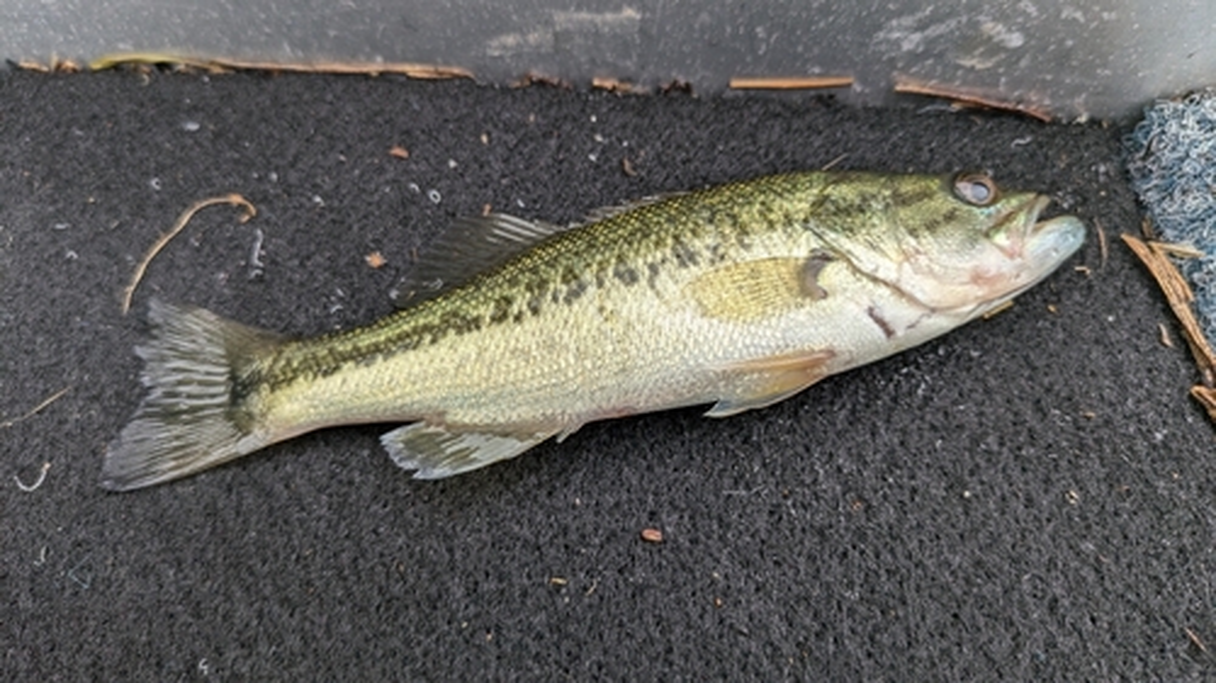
the wood splinter at column 969, row 98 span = 4.9 centimetres
longest extent of the small twig at column 288, row 66 = 11.9 centimetres
spatial distance the wood splinter at column 969, row 98 to the pine needle at column 176, row 232 = 24.7 centimetres
